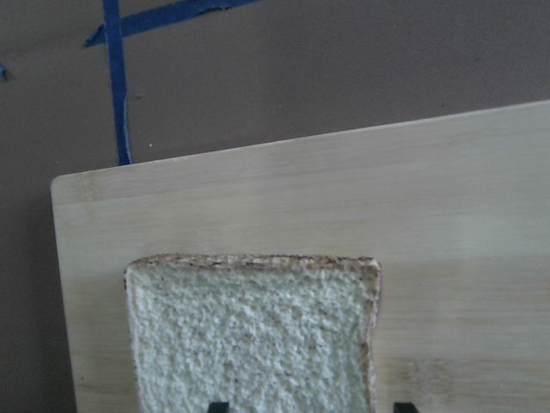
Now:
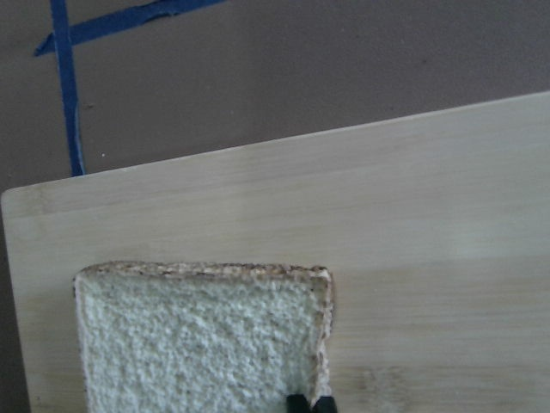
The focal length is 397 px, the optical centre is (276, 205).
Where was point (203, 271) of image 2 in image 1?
[252, 261]
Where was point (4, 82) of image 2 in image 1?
[54, 71]
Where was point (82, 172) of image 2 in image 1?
[130, 161]
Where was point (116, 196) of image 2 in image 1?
[165, 185]
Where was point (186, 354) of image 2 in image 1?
[234, 343]
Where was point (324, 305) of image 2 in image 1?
[373, 294]
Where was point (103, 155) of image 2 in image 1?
[150, 145]
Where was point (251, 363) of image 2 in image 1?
[298, 352]
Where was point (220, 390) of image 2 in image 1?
[267, 378]
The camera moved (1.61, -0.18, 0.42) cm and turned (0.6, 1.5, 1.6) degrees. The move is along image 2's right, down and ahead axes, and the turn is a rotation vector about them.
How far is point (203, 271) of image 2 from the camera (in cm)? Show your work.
Same point in image 1: (252, 261)
Lens distortion: small
Corrected for the turn = (252, 261) rotated by (-0.6, -1.5, -1.6) degrees = (243, 266)
Shift in x = 243 − 203 = 40 px
Pixels from centre = 243 − 276 = -33 px
Depth = (focal length × move right − pixels from centre × move ahead) ÷ shift = (397 × 1.61 − (-33) × 0.42) ÷ 40 = (639.17 − (-13.86)) ÷ 40 = 653.03 ÷ 40 = 16.3 cm
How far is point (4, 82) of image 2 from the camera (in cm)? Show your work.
Same point in image 1: (54, 71)
Lens distortion: small
Corrected for the turn = (54, 71) rotated by (-0.6, -1.5, -1.6) degrees = (37, 80)
Shift in x = 37 − 4 = 33 px
Pixels from centre = 37 − 276 = -239 px
Depth = (focal length × move right − pixels from centre × move ahead) ÷ shift = (397 × 1.61 − (-239) × 0.42) ÷ 33 = (639.17 − (-100.38)) ÷ 33 = 739.55 ÷ 33 = 22.4 cm
